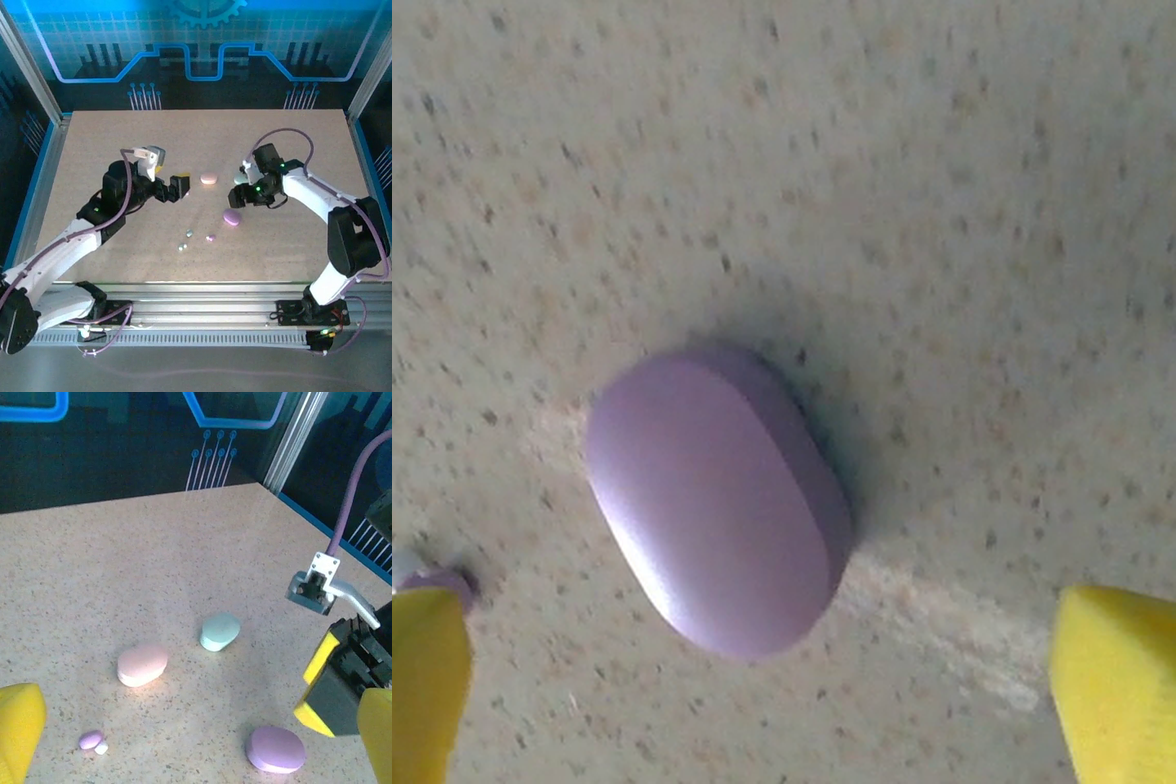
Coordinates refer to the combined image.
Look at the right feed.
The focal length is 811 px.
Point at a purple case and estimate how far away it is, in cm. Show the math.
Pixel: (719, 495)
Endpoints: (642, 357), (799, 638)
Apparent span = sqrt((799 - 642)^2 + (638 - 357)^2) = 322 px
Actual span ≈ 5.8 cm
Depth = focal length * actual span / apparent span = 811 * 5.8 / 322 = 14.6 cm
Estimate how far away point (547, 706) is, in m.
0.202
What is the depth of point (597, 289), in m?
0.177
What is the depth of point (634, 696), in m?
0.191
